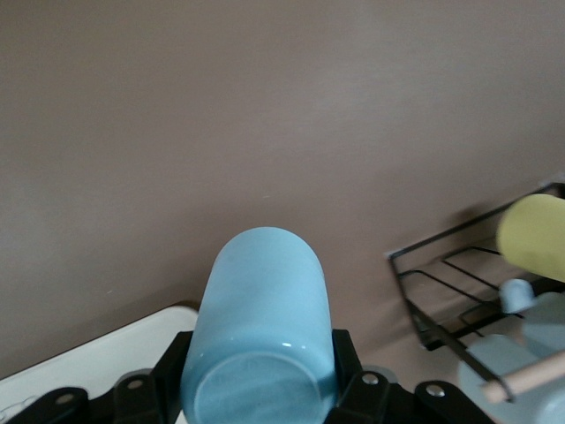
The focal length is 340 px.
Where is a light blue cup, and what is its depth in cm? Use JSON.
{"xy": [259, 366], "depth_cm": 11.1}
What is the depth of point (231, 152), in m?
0.379
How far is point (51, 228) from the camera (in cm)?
37.5
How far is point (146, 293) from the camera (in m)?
0.393
